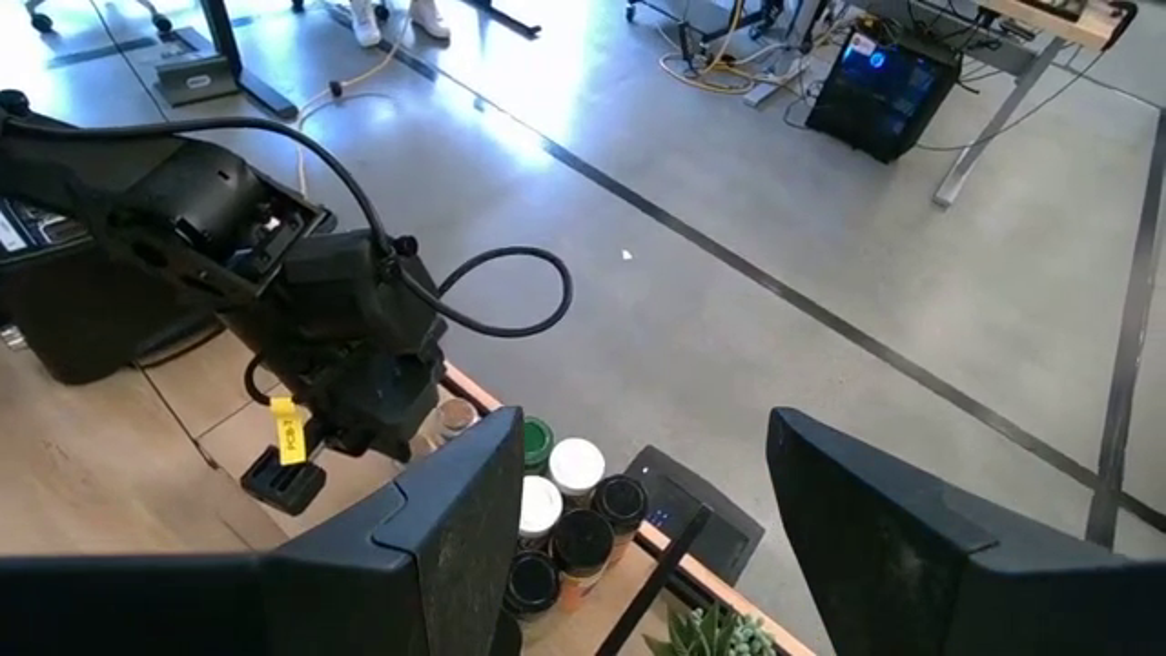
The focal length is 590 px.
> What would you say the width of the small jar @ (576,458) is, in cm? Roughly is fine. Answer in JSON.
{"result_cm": 4}
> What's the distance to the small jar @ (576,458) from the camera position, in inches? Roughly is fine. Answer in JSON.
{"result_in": 19}
